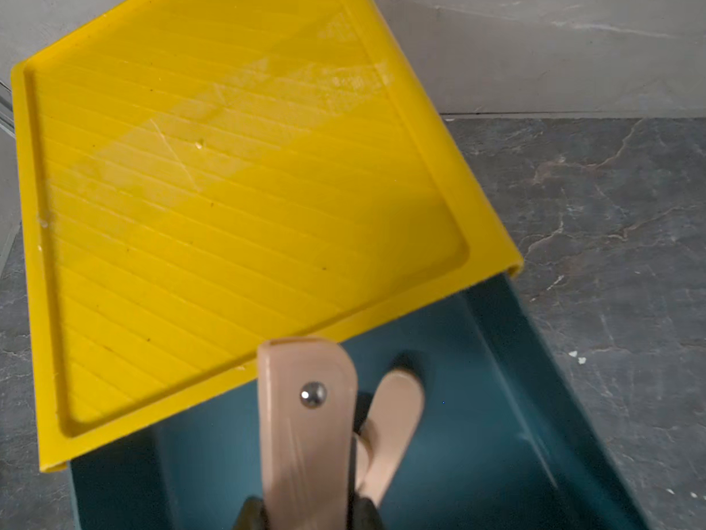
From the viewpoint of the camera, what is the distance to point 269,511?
7.7 cm

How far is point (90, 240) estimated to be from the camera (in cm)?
15.8

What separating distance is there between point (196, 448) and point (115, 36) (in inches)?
7.96

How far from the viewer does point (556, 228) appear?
1.198 feet

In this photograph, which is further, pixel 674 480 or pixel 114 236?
pixel 674 480

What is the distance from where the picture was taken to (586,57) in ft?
1.177

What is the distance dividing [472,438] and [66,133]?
235 mm

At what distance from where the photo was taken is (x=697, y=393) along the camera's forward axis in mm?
310

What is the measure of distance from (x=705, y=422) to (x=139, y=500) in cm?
38.1

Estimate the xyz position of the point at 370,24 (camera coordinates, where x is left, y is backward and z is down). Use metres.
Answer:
(-0.006, -0.169, -0.092)

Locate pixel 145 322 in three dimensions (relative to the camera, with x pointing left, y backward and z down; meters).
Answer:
(0.081, -0.141, 0.021)

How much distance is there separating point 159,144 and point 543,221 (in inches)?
12.75

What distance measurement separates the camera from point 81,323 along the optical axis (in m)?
0.145

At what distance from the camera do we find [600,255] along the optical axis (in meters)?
0.353

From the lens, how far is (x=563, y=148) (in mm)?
390

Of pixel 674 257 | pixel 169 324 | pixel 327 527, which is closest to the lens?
pixel 327 527

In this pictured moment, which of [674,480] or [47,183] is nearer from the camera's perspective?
[47,183]
